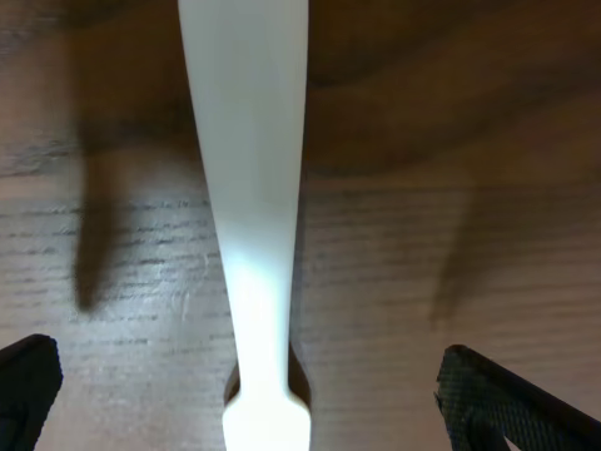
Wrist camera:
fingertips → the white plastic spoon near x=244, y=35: 7 centimetres.
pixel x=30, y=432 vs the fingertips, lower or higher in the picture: Lower.
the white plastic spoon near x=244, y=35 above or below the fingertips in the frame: Above.
